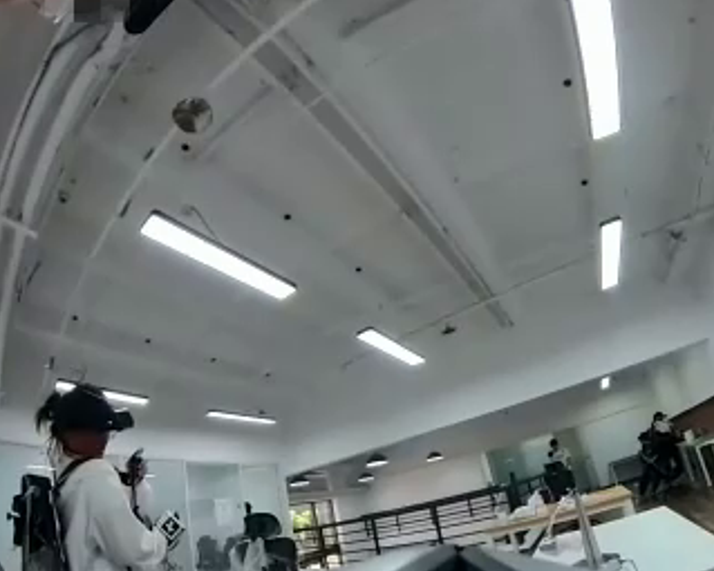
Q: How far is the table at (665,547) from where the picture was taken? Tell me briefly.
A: I'd estimate 0.47 metres.
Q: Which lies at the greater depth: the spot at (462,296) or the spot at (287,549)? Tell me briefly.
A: The spot at (462,296), it's more distant.
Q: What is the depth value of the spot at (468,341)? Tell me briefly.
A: Somewhere near 5.11 metres.
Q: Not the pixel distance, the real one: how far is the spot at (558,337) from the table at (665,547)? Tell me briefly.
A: That's roughly 4.29 metres.
